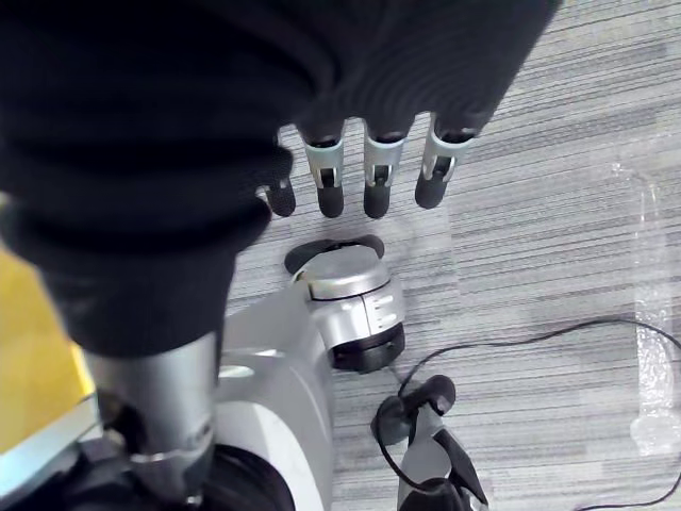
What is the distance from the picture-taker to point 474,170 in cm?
56.7

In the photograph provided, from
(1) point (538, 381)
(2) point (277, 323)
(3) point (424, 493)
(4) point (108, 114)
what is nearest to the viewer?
(4) point (108, 114)

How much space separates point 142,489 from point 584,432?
0.763 metres

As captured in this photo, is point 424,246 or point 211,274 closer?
point 211,274

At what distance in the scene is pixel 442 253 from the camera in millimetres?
600

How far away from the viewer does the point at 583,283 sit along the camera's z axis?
0.567 metres

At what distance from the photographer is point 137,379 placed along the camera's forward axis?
0.238ft

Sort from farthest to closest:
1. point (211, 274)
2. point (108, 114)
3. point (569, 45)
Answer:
point (569, 45) > point (211, 274) > point (108, 114)

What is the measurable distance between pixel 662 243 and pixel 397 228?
0.420 metres

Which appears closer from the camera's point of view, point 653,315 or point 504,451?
point 653,315

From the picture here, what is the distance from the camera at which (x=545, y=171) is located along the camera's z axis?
54.8 cm

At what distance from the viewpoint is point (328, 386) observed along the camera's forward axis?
0.719ft

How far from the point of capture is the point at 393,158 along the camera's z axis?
0.154 m

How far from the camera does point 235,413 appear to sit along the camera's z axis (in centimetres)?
14.5

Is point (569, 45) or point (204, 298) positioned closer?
point (204, 298)

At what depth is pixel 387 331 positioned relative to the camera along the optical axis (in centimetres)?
31.8

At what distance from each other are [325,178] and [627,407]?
73.5 cm

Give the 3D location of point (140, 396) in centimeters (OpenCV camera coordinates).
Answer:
(-4.1, 2.7, 7.5)

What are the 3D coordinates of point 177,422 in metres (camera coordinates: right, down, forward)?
(-0.036, 0.037, 0.084)

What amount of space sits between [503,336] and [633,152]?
13.98 inches

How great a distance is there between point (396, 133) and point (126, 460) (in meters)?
0.134

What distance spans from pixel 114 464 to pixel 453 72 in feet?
0.489

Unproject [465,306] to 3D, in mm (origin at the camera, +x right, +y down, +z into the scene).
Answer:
(258, 58, 609)
